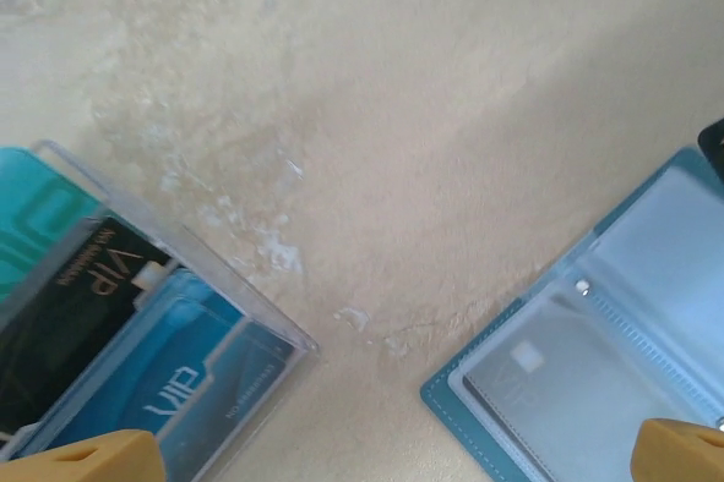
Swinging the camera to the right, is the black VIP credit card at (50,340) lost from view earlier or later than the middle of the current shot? Earlier.
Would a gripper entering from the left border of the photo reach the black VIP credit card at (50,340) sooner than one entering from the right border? Yes.
